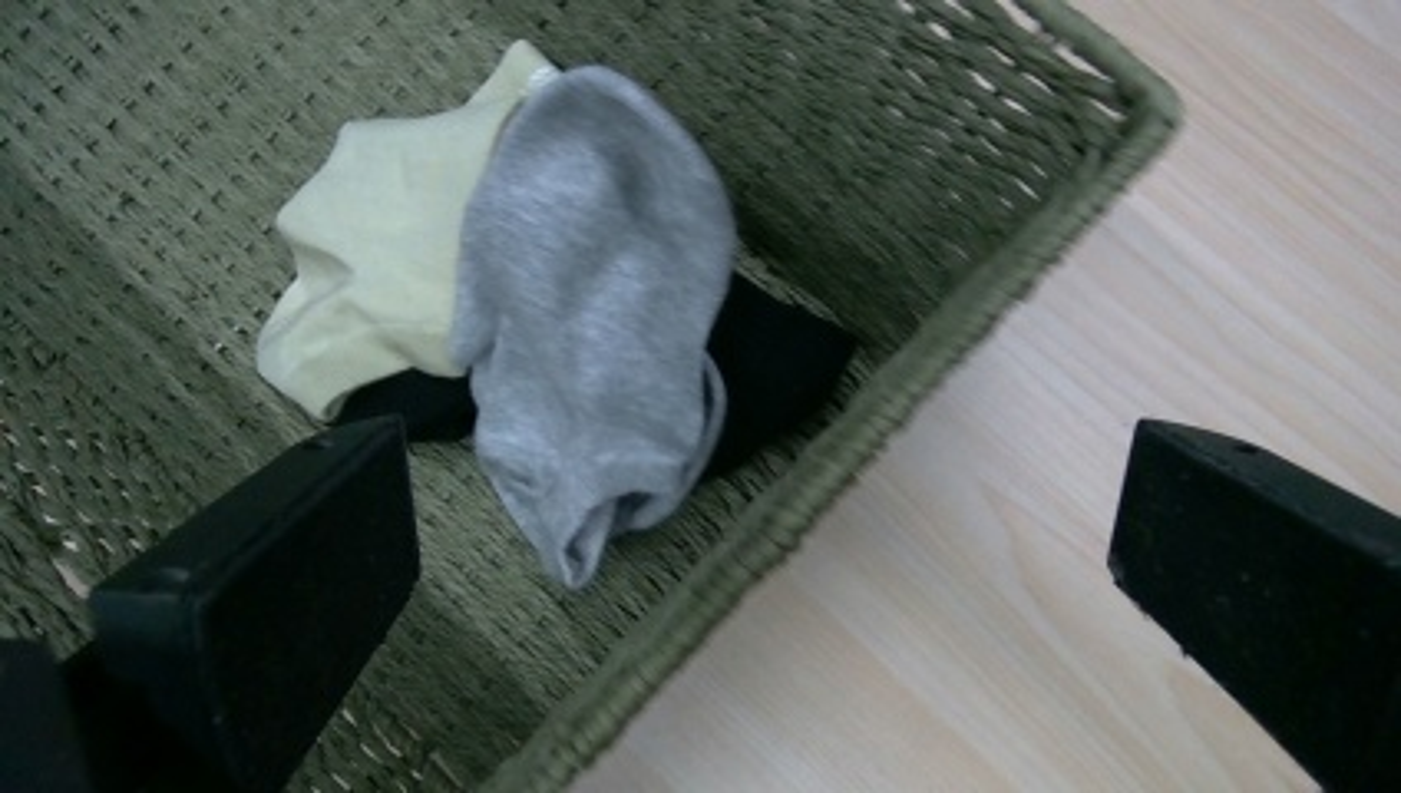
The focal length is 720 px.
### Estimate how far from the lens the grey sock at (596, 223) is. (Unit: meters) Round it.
around 0.19 meters

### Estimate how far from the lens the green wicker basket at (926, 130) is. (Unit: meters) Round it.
around 0.20 meters

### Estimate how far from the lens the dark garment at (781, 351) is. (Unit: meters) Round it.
around 0.22 meters

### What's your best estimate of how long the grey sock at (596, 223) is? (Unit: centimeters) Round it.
around 14 centimeters

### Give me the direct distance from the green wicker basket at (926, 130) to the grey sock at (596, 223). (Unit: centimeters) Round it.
around 10 centimeters

